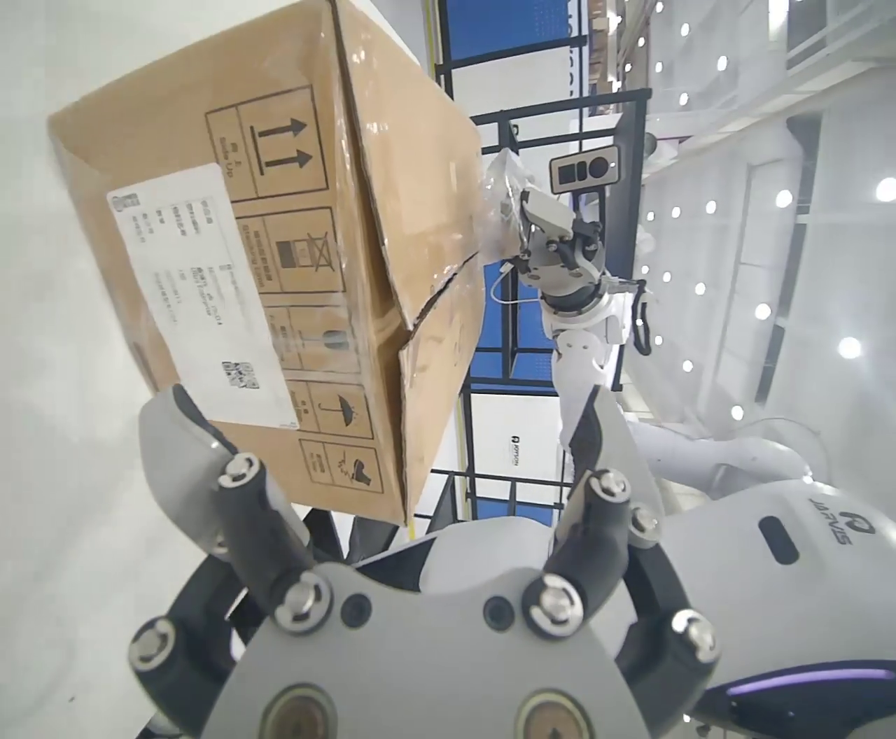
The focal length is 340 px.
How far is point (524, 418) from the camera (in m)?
3.403
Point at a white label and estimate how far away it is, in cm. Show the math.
Location: (199, 293)
Endpoints: (161, 176), (237, 423)
Apparent size = √((237 − 161)² + (423 − 176)²) = 258 px
Physical size ≈ 11.9 cm
Depth = focal length × physical size ÷ apparent size = 340 × 11.9 ÷ 258 = 15.7 cm
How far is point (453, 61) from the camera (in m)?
2.518
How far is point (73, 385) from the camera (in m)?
0.155
